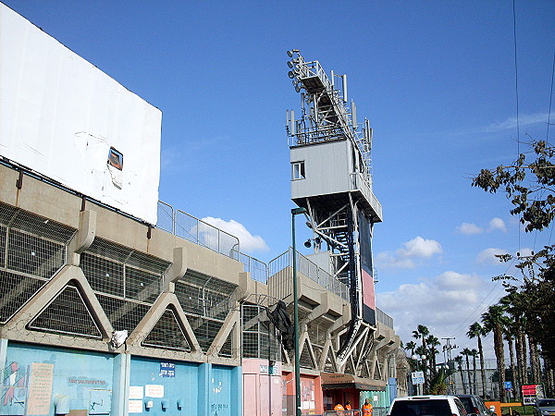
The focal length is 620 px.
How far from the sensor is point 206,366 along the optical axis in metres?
23.9

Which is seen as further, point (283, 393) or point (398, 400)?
point (283, 393)

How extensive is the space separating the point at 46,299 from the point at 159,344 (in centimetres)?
624

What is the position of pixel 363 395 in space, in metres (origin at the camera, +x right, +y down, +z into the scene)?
(6.66, 14.42, 47.75)

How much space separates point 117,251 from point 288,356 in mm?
14299

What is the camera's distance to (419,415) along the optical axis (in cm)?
1395

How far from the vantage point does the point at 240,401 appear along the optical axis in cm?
2555

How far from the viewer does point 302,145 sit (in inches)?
1916

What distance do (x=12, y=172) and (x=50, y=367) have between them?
17.4 feet

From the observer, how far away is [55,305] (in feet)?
56.6

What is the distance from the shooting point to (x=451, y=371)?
62031 millimetres

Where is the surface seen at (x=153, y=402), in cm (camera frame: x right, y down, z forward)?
(-416, 650, 2072)

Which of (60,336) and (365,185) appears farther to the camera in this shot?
(365,185)

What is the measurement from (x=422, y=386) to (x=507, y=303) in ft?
59.9

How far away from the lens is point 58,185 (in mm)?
18172

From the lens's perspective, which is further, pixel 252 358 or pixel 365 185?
pixel 365 185

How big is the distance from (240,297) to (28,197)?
1251 cm

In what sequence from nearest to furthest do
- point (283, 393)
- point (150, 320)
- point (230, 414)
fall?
point (150, 320)
point (230, 414)
point (283, 393)

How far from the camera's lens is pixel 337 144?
47.6m

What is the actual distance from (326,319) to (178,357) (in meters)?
16.7

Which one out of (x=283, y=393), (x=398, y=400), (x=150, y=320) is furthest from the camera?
(x=283, y=393)

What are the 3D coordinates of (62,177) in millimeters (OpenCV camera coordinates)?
(-6344, -887, 18297)

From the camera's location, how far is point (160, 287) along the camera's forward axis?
2216 cm
